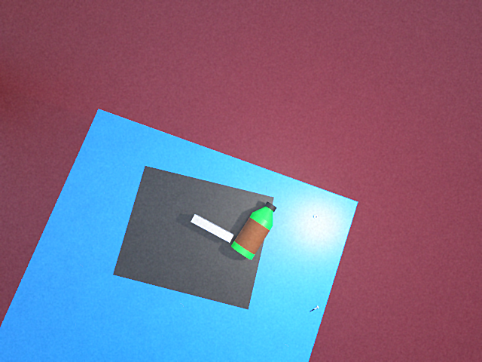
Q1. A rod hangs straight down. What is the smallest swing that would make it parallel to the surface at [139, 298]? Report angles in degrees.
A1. about 90 deg

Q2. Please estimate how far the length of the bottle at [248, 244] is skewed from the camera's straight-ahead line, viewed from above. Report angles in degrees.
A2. about 33 deg

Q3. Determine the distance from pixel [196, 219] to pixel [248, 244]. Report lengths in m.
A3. about 0.141 m

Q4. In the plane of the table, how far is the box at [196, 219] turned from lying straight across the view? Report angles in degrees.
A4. about 28 deg

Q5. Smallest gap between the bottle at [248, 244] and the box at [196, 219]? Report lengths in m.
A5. about 0.007 m

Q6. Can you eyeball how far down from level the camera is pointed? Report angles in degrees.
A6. about 82 deg

